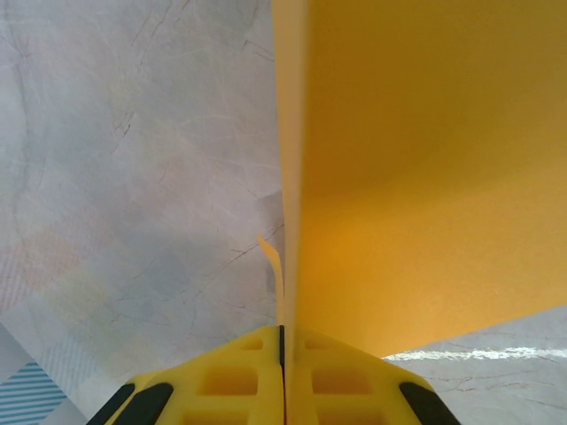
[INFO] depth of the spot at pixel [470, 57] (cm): 8.3
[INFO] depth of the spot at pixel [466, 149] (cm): 9.2
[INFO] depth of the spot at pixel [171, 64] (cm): 13.3
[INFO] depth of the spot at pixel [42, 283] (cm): 33.1
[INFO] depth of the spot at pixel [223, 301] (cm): 19.6
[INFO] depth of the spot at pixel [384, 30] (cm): 8.6
